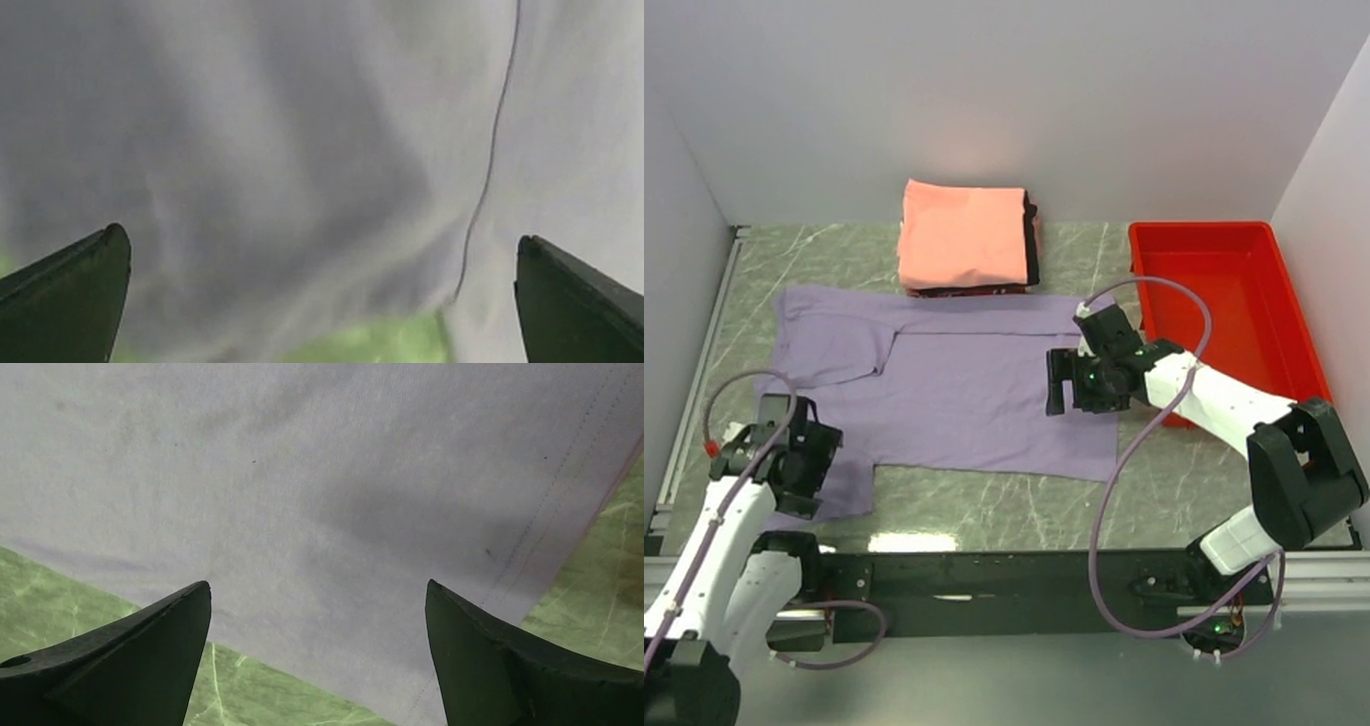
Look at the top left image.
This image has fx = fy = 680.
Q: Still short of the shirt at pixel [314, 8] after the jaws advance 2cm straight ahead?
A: yes
